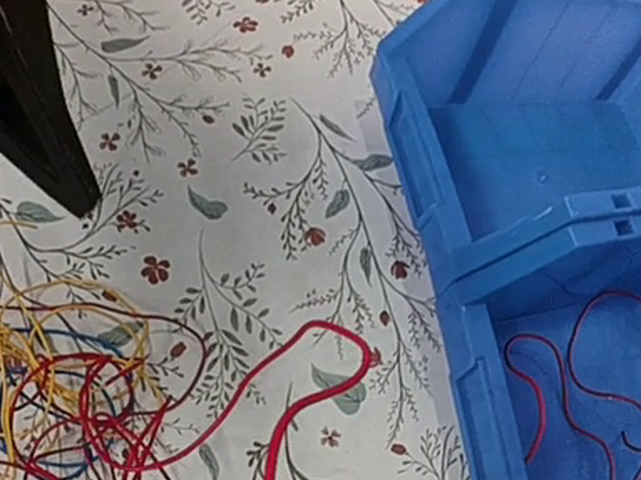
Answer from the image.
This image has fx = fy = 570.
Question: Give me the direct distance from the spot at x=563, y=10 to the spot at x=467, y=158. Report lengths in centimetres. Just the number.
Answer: 11.5

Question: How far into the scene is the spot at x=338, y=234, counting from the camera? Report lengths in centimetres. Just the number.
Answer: 33.6

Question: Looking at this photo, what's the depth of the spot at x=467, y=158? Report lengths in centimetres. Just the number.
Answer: 36.8

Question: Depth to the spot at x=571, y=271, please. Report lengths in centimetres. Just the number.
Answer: 26.3

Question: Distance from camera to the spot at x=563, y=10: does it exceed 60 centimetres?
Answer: Nope.

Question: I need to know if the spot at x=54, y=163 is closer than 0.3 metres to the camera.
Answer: Yep.

